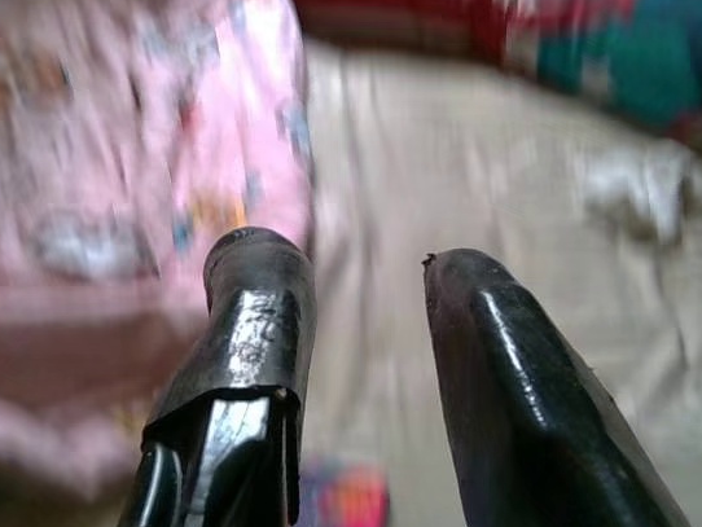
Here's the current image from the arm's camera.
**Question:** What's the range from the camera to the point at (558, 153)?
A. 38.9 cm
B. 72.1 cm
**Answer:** B

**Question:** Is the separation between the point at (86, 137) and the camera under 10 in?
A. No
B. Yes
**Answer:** A

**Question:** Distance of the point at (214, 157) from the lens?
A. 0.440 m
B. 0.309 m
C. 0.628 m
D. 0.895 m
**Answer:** C

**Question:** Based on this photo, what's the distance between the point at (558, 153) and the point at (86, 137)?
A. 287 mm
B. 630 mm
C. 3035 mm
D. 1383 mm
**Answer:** B

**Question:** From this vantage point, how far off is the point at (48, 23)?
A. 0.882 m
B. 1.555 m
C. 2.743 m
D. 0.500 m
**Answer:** A

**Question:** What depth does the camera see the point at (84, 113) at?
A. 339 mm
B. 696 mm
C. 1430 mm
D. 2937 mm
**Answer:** B

